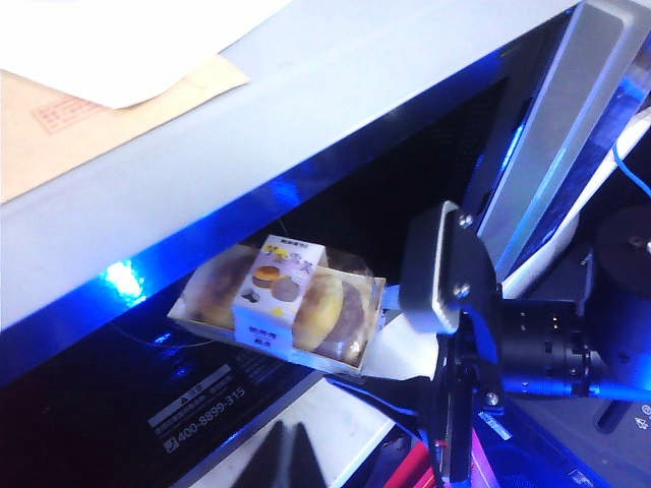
(1) How far away does point (476,113) sit from the point where this was shot? Use cm.
Solution: It's 25.8 centimeters away.
(2) Am I right that point (238,402) is closer to the camera than point (517,83), or not?
Solution: No
(3) Point (395,73) is how far from the camera? Use cm.
Solution: It's about 17.7 centimeters away.
